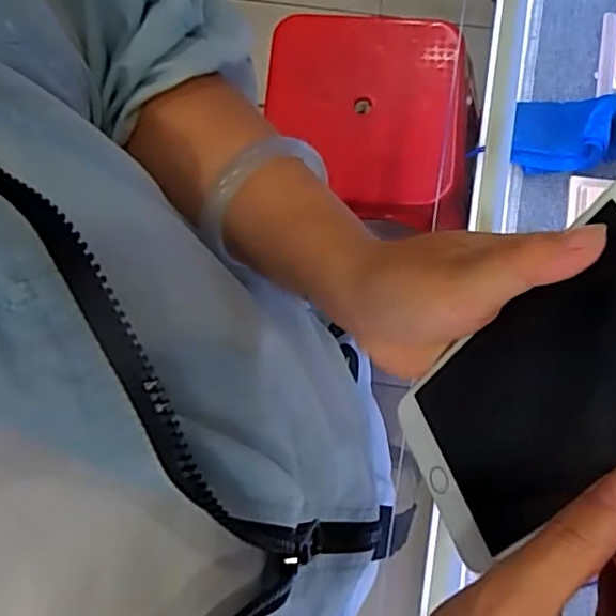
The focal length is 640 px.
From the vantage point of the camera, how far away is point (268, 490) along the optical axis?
233mm

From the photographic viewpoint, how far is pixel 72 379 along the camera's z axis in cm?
18.4

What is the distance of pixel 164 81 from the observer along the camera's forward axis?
0.304 meters

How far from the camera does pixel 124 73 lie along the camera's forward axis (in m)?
0.300

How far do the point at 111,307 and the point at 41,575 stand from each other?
0.073 meters

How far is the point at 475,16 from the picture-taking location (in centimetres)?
128.1

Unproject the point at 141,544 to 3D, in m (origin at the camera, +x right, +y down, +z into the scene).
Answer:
(-0.044, 0.066, 0.209)

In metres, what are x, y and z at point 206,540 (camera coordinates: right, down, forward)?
(-0.027, 0.070, 0.220)

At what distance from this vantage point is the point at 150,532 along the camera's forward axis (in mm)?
211

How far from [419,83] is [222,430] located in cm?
78.6

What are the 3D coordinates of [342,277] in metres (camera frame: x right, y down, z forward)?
(0.016, -0.013, 0.245)

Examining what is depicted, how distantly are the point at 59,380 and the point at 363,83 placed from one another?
815 millimetres

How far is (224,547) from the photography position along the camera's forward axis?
0.223 metres

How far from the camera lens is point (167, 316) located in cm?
21.5

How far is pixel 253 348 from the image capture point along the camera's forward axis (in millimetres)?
242

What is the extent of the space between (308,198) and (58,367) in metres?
0.124
